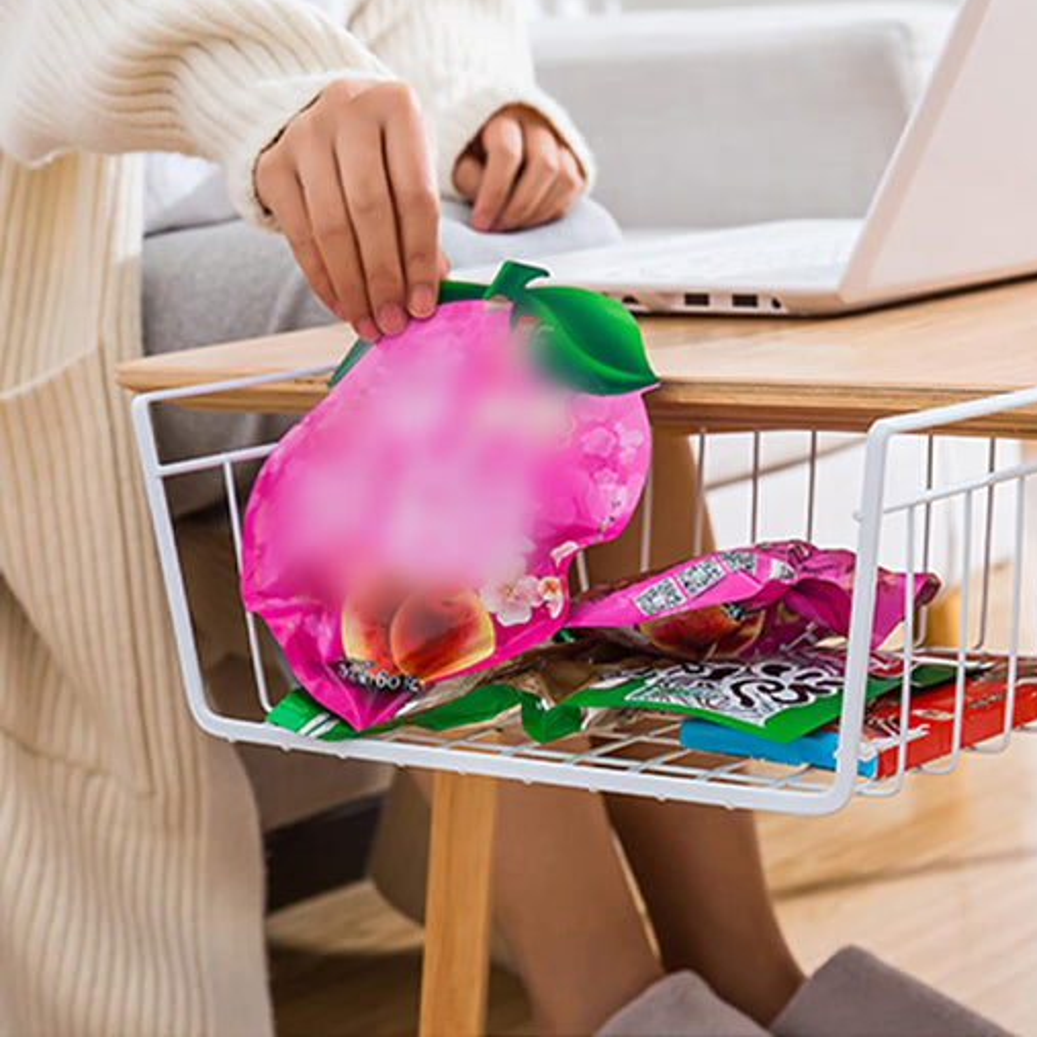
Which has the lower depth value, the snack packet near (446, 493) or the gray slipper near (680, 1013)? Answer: The snack packet
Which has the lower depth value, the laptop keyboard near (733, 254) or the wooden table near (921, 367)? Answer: The wooden table
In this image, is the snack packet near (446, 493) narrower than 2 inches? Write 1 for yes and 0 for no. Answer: 0
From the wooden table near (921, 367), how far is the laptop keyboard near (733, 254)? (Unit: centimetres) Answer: 31.4 centimetres
